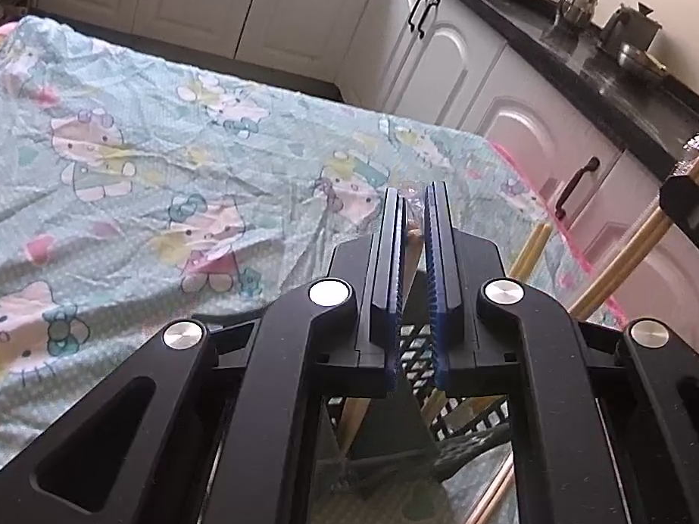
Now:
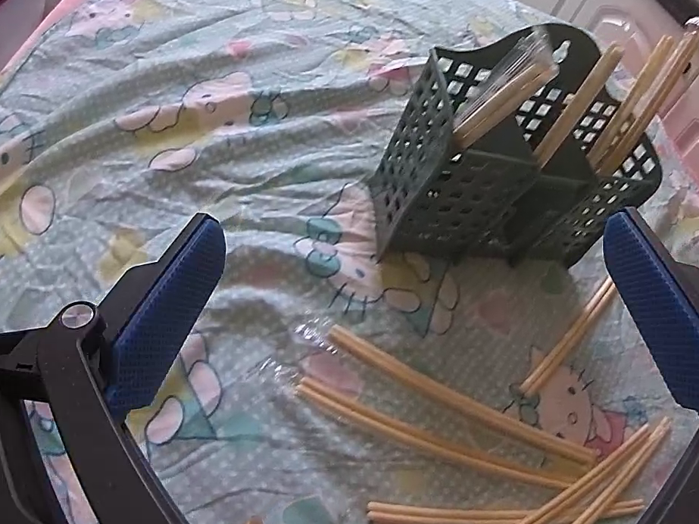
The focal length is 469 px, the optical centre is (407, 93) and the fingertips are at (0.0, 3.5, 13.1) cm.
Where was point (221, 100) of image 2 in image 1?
[14, 327]
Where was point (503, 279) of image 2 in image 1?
[353, 515]
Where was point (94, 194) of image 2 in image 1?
out of view
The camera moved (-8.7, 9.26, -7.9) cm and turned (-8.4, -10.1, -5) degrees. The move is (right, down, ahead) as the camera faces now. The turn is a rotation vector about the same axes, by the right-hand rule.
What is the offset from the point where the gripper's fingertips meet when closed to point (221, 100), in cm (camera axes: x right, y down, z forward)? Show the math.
Same point in image 1: (14, 327)
Lens distortion: too large to triangulate
Depth by eye ≈ 33.4 cm
Right of the camera ≈ -14.0 cm
Down from the camera ≈ 0.5 cm
Offset = (right, down, depth) − fingertips = (-14.0, 0.5, 33.4) − (0.0, 3.5, 13.1) = (-14.0, -3.0, 20.3) cm
Between the fingers? no
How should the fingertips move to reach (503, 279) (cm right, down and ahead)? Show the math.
Same point in image 1: (353, 515)
Lens distortion: too large to triangulate
Depth by eye ≈ 32.1 cm
Right of the camera ≈ 7.1 cm
Down from the camera ≈ 13.7 cm
Offset = (right, down, depth) − fingertips = (7.1, 13.7, 32.1) − (0.0, 3.5, 13.1) = (7.1, 10.2, 19.0) cm
Between the fingers? no
